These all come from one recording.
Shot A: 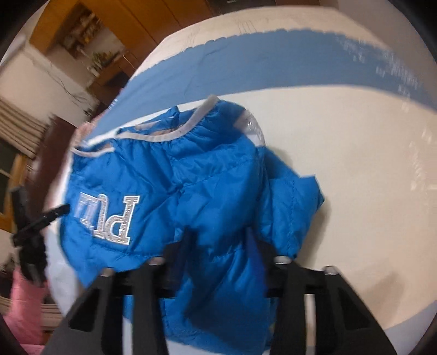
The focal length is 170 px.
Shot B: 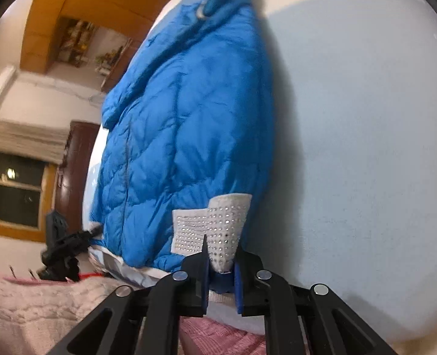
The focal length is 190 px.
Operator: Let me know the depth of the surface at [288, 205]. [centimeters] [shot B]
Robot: The depth is 11.2 centimetres.
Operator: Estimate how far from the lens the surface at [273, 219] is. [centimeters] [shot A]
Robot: I'd say 11.6 centimetres.
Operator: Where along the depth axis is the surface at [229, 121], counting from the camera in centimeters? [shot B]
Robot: Looks like 11.1 centimetres.
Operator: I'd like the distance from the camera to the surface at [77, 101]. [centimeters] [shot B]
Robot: The depth is 207.7 centimetres.
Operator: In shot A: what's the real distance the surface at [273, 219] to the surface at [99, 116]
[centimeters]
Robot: ~200.9 centimetres
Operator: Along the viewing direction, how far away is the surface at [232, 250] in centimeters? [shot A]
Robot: The depth is 11.0 centimetres.
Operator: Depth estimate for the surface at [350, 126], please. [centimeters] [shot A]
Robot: Roughly 15.1 centimetres.
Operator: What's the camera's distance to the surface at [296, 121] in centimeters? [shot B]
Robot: About 11.9 centimetres from the camera.
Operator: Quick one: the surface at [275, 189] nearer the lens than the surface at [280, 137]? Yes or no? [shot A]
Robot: Yes.
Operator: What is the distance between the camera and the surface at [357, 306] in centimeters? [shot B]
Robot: Its depth is about 6.4 centimetres.
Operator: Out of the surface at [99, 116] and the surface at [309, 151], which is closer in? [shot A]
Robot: the surface at [309, 151]
